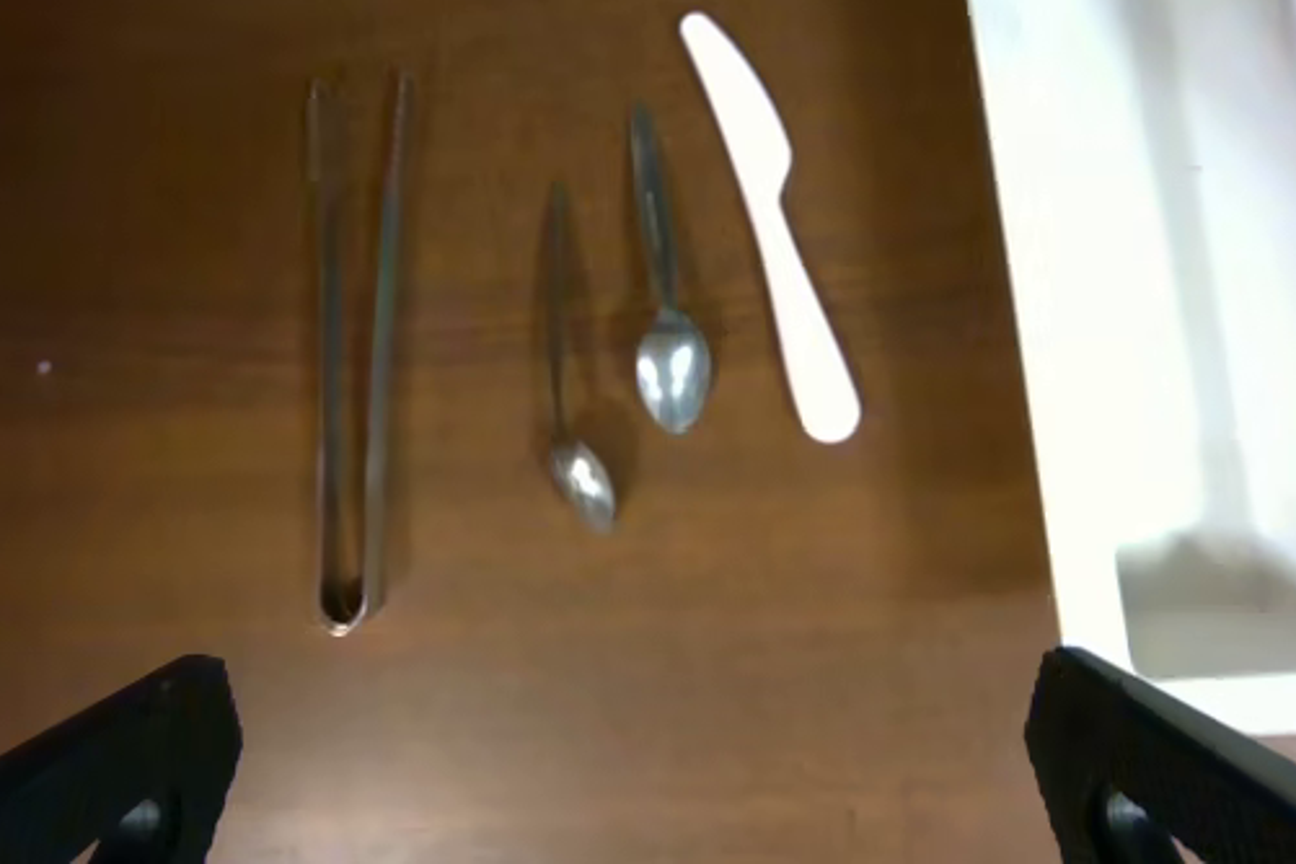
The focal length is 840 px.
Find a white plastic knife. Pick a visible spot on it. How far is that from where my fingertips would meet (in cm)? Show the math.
Where the fingertips would meet: at (631, 698), depth: about 9.5 cm
White plastic knife: at (743, 104), depth: about 32.5 cm
Ahead = object depth - fingertip depth = 32.5 - 9.5 = 23.0 cm
Right of the fingertips: about 4.1 cm
Down from the fingertips: about -14.8 cm
Total distance = sqrt(ahead^2 + right^2 + down^2) = sqrt(23.0^2 + 4.1^2 + (-14.8)^2) = 27.7 cm
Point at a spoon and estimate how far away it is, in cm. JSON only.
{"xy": [673, 350], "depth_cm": 31.2}
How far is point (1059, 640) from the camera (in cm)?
29.4
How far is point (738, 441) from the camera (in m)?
0.319
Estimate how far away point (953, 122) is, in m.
0.313
